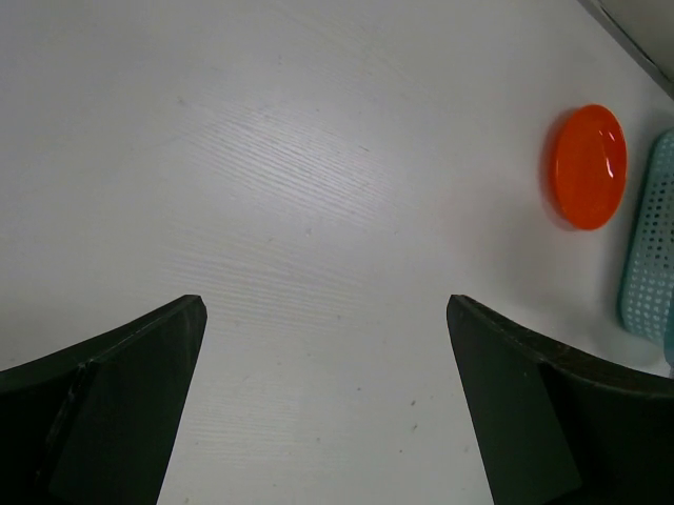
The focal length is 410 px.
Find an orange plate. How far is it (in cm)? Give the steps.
Pixel: (588, 170)
Edge pixels: (580, 227), (599, 105)
Span in pixels = sqrt((599 - 580)^2 + (227 - 105)^2) = 123 px
Real span: about 14.7 cm
Depth = focal length * real span / span in pixels = 410 * 14.7 / 123 = 49.0 cm
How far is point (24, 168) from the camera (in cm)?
23.8
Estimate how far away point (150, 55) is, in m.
0.263
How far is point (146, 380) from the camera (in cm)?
10.7
